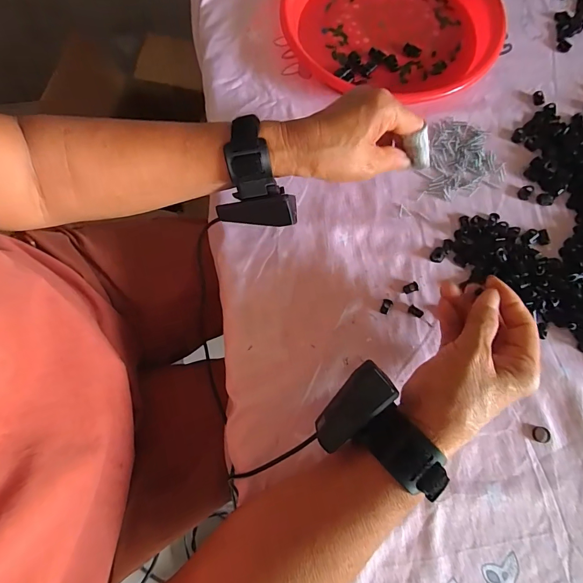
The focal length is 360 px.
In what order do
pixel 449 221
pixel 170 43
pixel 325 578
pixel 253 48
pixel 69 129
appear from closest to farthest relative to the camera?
pixel 325 578 < pixel 69 129 < pixel 449 221 < pixel 253 48 < pixel 170 43

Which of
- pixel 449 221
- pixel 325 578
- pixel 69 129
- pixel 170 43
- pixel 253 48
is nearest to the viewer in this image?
pixel 325 578

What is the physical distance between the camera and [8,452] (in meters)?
0.222

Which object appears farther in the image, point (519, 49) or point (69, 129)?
point (519, 49)

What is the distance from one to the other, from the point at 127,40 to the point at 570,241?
40.04 inches

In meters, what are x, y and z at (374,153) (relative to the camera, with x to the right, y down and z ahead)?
(0.070, -0.116, 0.306)

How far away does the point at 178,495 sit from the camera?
36.5 cm

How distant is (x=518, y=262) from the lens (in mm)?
351

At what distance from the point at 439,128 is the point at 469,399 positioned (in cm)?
30.5

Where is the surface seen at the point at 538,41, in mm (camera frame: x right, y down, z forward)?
(302, -306, 445)

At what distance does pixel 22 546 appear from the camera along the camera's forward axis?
0.637 feet

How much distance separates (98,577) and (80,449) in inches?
3.17

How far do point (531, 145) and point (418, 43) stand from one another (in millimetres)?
180

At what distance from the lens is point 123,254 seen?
17.28 inches

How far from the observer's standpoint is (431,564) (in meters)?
0.293

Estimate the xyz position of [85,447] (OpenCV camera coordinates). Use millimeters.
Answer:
(-144, 109, 255)

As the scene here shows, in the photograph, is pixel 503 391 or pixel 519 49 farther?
pixel 519 49

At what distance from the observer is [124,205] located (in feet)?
1.052

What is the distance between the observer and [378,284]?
360 mm

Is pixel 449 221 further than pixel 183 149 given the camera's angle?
Yes

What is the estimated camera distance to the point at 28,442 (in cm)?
23.3

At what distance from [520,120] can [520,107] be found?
1.9 centimetres

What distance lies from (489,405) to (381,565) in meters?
0.161
